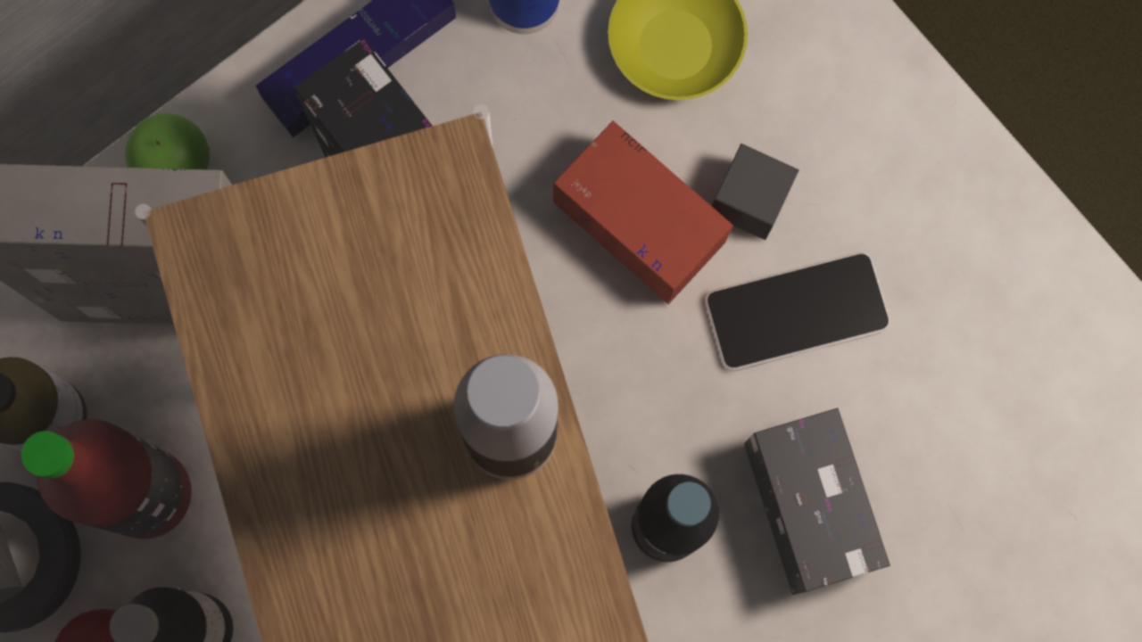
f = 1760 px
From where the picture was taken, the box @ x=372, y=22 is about 4.9 feet away.
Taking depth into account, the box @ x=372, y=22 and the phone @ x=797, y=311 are 1.4 feet apart.
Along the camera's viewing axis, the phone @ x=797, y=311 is 4.9 feet out.
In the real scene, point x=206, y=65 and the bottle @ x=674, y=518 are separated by 3.9 feet, point to point.
